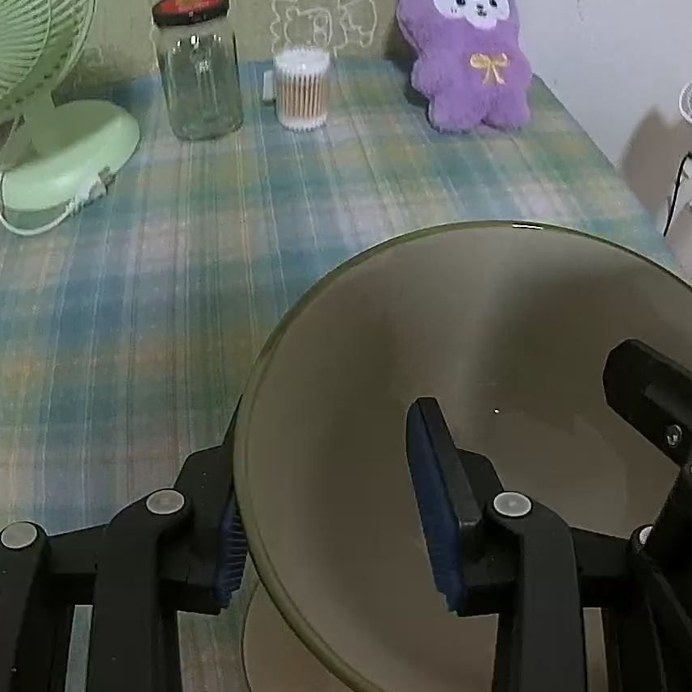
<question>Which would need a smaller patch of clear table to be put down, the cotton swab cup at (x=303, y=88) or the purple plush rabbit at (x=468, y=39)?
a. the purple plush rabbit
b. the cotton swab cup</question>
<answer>b. the cotton swab cup</answer>
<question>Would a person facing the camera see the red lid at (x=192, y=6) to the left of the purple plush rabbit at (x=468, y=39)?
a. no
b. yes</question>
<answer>a. no</answer>
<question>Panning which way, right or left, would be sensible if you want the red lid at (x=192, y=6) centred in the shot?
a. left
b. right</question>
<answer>a. left</answer>
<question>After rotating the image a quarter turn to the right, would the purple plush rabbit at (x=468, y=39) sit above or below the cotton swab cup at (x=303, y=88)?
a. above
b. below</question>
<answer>b. below</answer>
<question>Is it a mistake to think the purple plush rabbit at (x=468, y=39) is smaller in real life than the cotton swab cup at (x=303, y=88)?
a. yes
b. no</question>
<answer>a. yes</answer>
